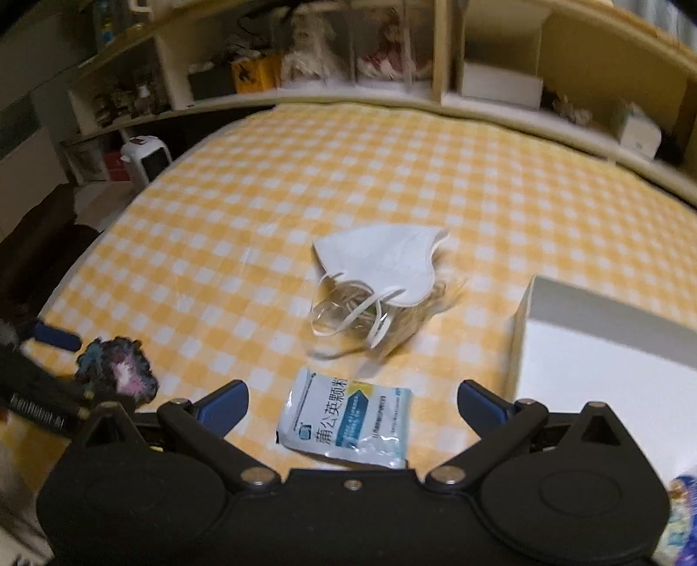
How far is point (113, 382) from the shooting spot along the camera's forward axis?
7.86 inches

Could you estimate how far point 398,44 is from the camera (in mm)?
491

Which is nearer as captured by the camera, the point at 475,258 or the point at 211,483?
the point at 211,483

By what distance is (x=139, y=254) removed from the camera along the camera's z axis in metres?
0.333

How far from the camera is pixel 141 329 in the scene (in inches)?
10.88

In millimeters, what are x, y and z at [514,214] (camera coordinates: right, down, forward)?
(190, -106, 348)

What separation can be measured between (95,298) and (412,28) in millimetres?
674

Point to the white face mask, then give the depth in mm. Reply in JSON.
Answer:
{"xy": [384, 261], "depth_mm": 254}

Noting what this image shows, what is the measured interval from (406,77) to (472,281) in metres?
0.481

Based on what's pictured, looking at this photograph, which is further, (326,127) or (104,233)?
(326,127)

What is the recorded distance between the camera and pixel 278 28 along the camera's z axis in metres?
0.513

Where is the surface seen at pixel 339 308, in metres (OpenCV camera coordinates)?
(-0.014, 0.005, 0.269)

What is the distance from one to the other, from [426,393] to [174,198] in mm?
404

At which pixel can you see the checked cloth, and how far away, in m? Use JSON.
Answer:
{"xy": [392, 183], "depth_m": 0.387}

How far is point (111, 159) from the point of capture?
37.31 inches

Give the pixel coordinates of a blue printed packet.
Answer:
(684, 523)

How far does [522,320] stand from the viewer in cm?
23.0

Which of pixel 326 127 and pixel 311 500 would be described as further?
pixel 326 127

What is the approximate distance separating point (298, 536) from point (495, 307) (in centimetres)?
28.0

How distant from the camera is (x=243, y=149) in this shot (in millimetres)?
459

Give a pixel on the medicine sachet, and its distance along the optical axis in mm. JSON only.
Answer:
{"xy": [344, 425], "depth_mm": 211}

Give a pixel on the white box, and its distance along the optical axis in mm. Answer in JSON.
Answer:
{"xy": [610, 348], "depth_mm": 240}
